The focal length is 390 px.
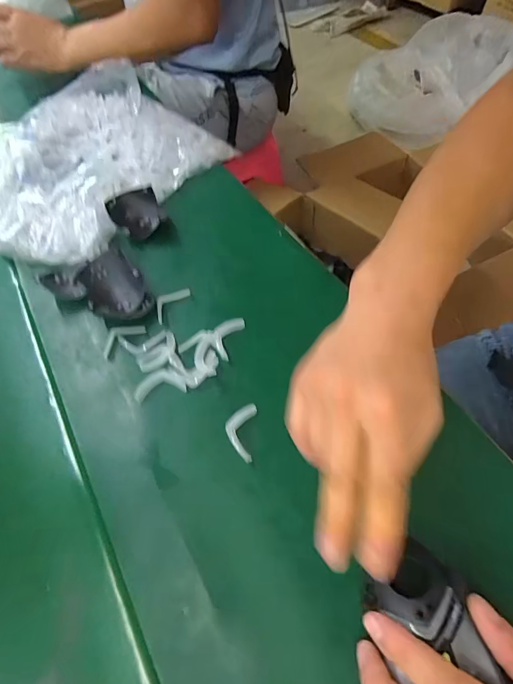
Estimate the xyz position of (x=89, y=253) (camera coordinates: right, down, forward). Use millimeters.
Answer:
(-187, -99, 436)

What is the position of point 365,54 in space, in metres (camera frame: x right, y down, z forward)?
(0.595, -1.569, 2.133)

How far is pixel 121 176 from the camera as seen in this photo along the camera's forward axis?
0.51 metres

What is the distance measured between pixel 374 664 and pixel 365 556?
0.07 m

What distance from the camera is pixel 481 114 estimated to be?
0.33m

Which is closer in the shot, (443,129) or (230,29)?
(230,29)

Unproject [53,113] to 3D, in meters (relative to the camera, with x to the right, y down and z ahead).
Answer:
(-0.308, -0.348, 0.593)

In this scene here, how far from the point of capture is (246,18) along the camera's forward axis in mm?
735

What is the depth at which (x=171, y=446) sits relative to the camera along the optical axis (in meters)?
0.34

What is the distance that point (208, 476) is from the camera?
0.32m

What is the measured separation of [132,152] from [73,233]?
0.17 meters

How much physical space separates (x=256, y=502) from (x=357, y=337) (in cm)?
15.3

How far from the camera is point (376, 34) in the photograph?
84.40 inches

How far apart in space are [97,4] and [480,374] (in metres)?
1.47

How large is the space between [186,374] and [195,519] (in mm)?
124

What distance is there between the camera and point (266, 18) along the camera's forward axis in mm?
764

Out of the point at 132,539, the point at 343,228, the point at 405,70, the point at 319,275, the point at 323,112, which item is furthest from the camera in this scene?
the point at 323,112

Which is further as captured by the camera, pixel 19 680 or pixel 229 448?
pixel 19 680

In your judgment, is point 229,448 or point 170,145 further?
point 170,145

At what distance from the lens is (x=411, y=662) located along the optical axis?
213 mm

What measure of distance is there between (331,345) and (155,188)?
360mm

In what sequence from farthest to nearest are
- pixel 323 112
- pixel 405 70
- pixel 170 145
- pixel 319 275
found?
1. pixel 323 112
2. pixel 405 70
3. pixel 170 145
4. pixel 319 275

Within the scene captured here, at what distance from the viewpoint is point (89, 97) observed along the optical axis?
59.4 centimetres
